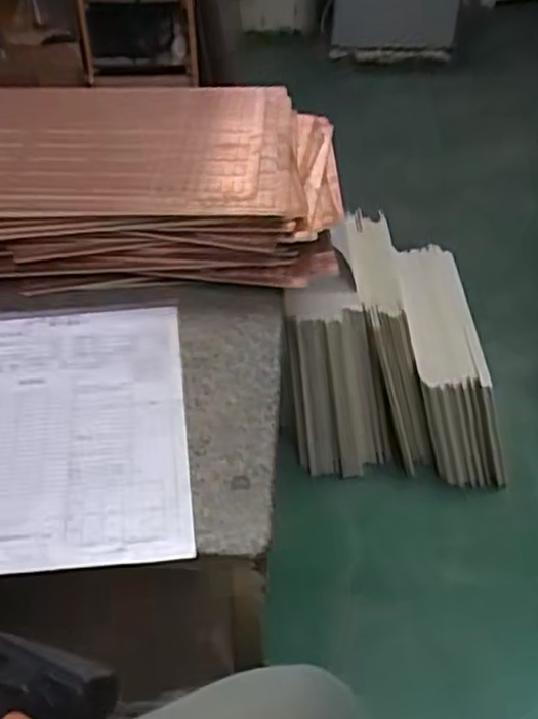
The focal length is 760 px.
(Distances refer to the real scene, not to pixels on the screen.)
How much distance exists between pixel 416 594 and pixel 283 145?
66.7cm

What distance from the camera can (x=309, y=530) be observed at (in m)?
1.17

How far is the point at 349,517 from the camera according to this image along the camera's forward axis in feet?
3.89

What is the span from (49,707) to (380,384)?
36.07 inches

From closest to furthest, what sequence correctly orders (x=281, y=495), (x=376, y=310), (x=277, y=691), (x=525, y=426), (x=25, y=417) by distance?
(x=277, y=691) < (x=25, y=417) < (x=376, y=310) < (x=281, y=495) < (x=525, y=426)

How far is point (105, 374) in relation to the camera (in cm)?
69.3

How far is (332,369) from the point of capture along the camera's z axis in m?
1.18

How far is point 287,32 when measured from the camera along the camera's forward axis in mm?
2456

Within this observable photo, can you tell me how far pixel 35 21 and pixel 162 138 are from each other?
1.52 m

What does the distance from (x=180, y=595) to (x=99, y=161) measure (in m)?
0.50

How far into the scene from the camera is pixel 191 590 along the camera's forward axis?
893 mm

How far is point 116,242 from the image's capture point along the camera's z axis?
75.5 centimetres

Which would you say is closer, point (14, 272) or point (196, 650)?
point (14, 272)

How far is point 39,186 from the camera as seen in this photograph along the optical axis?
0.75 m

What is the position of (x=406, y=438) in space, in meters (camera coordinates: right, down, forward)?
(0.222, 0.130, 1.259)

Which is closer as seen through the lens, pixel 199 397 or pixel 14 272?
pixel 199 397

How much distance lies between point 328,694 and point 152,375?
0.31 m

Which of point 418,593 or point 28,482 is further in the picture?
point 418,593

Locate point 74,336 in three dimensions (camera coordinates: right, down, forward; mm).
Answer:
(-189, -22, 727)

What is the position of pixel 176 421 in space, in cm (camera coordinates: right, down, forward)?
(-8.0, 5.3, 65.3)

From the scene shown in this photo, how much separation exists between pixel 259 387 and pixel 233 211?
0.548 ft

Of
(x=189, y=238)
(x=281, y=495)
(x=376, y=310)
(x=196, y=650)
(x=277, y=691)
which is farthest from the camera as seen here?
(x=281, y=495)

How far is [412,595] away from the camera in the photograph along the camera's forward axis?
1.11 m
